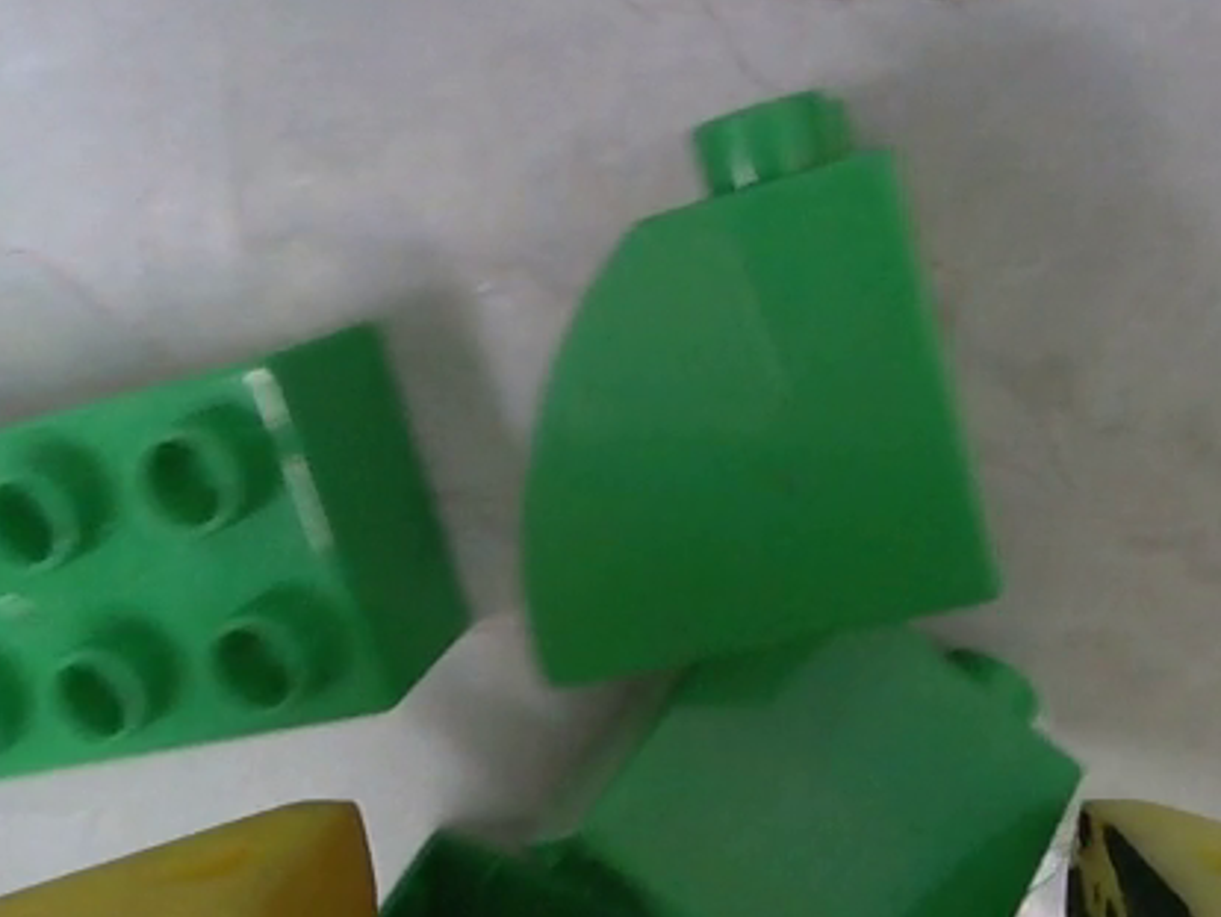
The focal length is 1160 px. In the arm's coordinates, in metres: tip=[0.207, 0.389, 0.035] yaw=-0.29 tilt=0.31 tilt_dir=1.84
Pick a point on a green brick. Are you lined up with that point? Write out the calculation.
Green brick: pixel (803, 821)
Spot straight below the gripper: (718, 862)
Gap right in the image ≈ 0.007 m
Gap up in the image ≈ 0.006 m
Image right, in the arm's axes = (cos(yaw), sin(yaw)) = (cos(-0.29), sin(-0.29)) = (0.958, -0.286)
Image up, in the arm's axes = (-sin(yaw), cos(yaw)) = (0.286, 0.958)
Move = gap right · image right + gap up · image up = 0.007 · (0.958, -0.286) + 0.006 · (0.286, 0.958) = (0.008, 0.004) m
Goal = tip + move = (0.207, 0.389) + (0.008, 0.004) = (0.215, 0.393) m
Length of the move = √(0.008² + 0.004²) = 0.009 m
Lined up (within 0.02 m)? 0.009 < 0.02, so yes
